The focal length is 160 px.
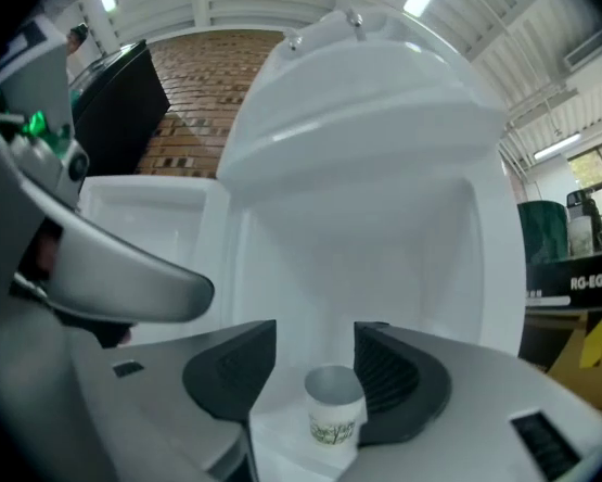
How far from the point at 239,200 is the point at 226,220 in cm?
3.1

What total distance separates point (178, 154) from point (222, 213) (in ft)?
2.269

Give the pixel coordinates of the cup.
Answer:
[334, 405]

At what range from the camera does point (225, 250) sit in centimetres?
19.0

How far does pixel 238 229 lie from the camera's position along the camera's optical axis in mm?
198

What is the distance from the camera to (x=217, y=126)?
0.637 m

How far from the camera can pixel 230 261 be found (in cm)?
19.3

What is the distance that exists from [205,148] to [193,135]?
115 millimetres

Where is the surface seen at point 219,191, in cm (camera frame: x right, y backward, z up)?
(-10.5, -19.5, 6.3)

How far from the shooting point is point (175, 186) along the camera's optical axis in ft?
0.628

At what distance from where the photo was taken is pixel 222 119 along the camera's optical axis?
2.121ft

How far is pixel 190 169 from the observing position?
0.589 meters

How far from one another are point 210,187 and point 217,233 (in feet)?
0.208

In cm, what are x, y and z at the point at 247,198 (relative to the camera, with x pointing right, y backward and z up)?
(-7.0, -20.6, 5.6)

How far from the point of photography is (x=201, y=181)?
197mm
